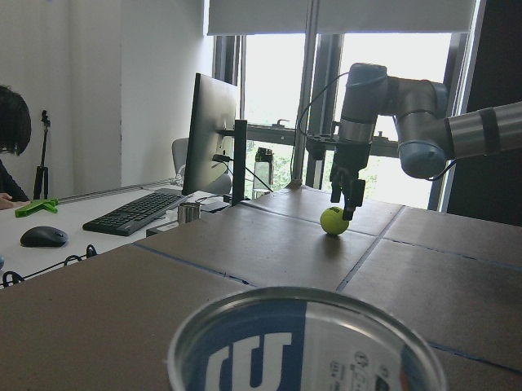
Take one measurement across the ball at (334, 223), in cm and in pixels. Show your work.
Physical size ≈ 6.3 cm
Edges: (328, 209), (339, 234)
Apparent size = √((339 − 328)² + (234 − 209)²) = 27 px
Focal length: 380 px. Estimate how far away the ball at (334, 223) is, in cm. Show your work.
Depth = focal length × physical size ÷ apparent size = 380 × 6.3 ÷ 27 = 88.7 cm
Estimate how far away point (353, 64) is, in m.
0.725
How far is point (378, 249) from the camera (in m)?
0.825
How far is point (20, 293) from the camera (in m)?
0.529
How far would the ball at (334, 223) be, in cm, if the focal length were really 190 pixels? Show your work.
Depth = focal length × physical size ÷ apparent size = 190 × 6.3 ÷ 27 = 44.3 cm
